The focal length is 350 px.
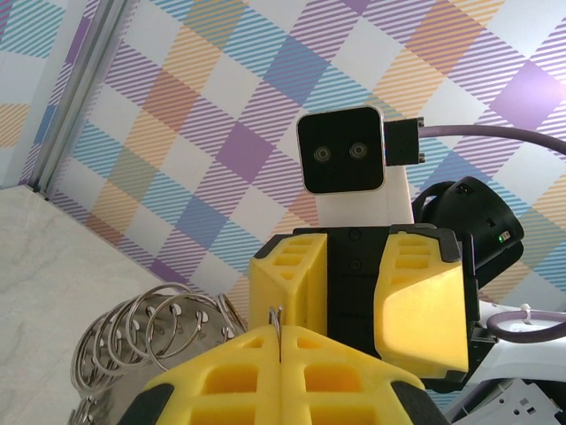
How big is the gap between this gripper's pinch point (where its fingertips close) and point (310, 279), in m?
0.035

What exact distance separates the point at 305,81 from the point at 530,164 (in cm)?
41.9

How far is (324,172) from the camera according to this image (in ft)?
0.606

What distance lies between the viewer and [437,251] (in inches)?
4.81

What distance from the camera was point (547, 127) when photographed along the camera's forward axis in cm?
57.8

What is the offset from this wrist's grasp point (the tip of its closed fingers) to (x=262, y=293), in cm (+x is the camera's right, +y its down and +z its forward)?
(-0.6, -0.8, 2.8)

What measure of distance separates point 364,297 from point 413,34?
554 millimetres

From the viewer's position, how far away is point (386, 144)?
0.173m

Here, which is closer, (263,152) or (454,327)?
(454,327)

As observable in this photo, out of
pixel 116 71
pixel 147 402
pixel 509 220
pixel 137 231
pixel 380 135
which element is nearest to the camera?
pixel 147 402

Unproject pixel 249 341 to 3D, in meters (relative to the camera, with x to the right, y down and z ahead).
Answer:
(-0.007, 0.030, 0.081)

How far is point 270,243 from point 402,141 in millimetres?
83

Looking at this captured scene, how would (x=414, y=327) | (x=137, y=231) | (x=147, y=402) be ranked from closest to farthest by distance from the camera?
(x=147, y=402) → (x=414, y=327) → (x=137, y=231)

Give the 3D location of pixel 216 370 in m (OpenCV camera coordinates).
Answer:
(-0.013, 0.032, 0.071)

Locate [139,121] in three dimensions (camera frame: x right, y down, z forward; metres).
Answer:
(-0.277, -0.183, 0.691)

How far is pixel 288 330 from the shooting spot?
0.280ft

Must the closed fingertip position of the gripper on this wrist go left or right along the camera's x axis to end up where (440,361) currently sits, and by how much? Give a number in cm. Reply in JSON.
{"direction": "right", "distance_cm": 4.5}

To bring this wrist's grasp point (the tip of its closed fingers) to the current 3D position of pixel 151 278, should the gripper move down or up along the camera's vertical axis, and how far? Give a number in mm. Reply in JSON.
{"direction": "down", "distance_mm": 93}

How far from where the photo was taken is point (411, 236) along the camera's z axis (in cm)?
14.1

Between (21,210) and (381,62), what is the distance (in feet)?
2.283

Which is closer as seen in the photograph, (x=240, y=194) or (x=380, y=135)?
(x=380, y=135)

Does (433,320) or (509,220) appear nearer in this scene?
(433,320)

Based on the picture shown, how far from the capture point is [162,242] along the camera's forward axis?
0.755 metres

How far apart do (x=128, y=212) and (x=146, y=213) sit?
0.136 ft

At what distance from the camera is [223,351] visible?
76 mm

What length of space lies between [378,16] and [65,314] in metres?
0.682

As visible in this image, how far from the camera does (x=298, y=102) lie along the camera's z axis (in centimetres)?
63.2
